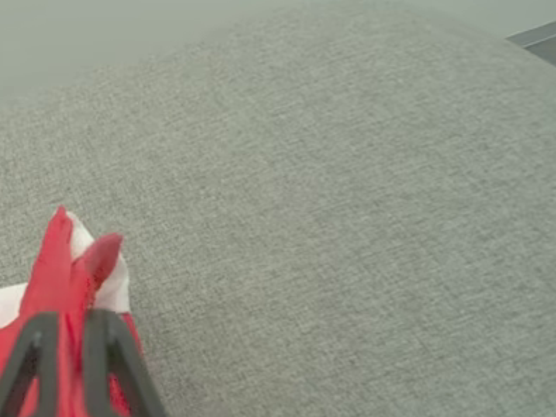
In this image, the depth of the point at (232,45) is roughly 34.4 centimetres.
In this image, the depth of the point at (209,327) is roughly 20.4 centimetres.
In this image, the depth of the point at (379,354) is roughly 19.8 centimetres.
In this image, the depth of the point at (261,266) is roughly 22.3 centimetres.
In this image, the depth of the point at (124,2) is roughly 62.3 centimetres.
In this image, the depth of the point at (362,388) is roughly 19.0 centimetres.
